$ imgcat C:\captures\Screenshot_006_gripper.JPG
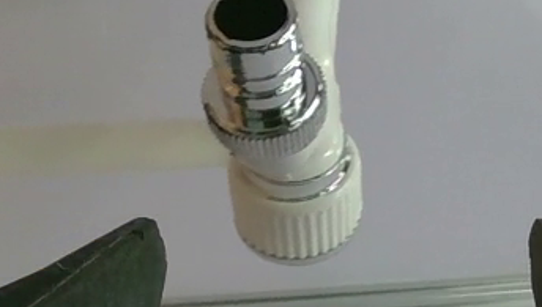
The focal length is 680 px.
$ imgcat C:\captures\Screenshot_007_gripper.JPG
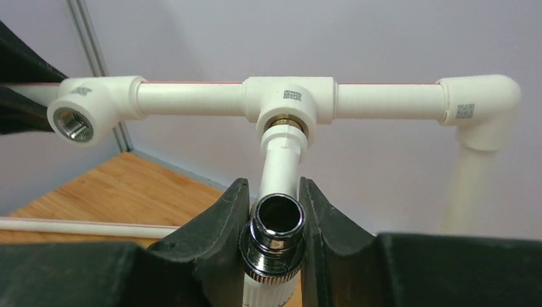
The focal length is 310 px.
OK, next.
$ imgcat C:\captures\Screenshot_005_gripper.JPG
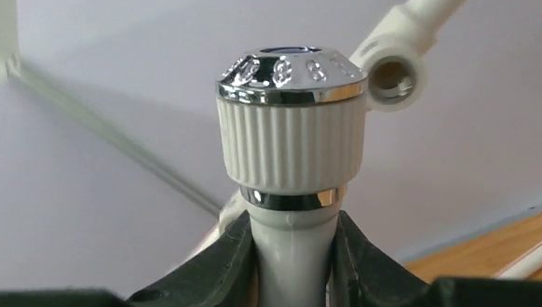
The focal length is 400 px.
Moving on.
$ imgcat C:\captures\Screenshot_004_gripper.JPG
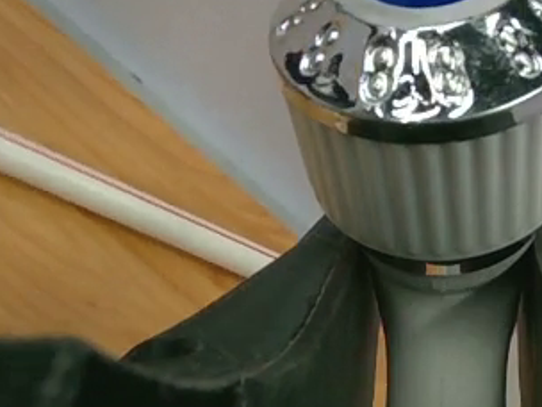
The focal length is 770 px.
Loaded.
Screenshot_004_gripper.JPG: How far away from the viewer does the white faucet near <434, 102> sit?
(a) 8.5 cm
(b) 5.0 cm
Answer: a
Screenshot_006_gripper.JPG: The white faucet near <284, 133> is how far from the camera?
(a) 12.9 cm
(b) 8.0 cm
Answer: a
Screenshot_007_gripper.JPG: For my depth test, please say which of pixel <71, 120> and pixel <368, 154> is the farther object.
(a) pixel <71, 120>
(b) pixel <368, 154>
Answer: b
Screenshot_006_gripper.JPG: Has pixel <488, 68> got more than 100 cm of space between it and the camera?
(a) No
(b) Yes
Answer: a
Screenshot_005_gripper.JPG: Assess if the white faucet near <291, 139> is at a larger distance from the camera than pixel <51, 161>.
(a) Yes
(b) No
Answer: b
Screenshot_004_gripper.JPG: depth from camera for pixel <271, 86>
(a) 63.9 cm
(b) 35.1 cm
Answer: a
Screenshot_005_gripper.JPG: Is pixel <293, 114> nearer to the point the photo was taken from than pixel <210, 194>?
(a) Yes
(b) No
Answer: a
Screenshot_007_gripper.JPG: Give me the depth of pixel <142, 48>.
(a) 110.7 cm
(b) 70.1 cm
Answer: b
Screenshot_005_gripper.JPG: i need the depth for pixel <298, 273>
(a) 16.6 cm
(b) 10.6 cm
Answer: b
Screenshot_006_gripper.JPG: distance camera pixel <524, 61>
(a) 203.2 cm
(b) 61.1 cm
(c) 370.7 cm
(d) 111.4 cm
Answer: b
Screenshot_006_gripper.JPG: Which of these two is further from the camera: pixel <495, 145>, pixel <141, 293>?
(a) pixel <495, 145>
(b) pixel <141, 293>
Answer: a
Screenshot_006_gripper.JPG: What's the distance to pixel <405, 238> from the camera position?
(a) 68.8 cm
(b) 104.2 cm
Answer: a
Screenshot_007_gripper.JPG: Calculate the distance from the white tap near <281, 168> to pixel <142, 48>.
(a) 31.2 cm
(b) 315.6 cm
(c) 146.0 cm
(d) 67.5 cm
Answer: d
